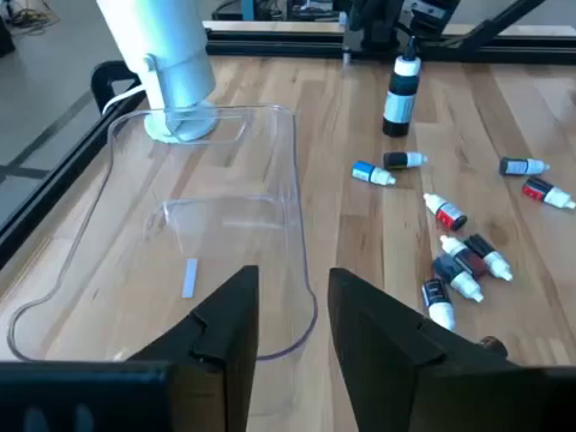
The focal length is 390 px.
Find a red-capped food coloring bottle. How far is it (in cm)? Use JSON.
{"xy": [445, 210], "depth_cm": 38.5}
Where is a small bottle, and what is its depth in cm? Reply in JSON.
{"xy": [539, 190], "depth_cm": 40.1}
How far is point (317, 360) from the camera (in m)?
0.299
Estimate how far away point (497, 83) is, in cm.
59.9
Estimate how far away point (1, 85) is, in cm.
269.2
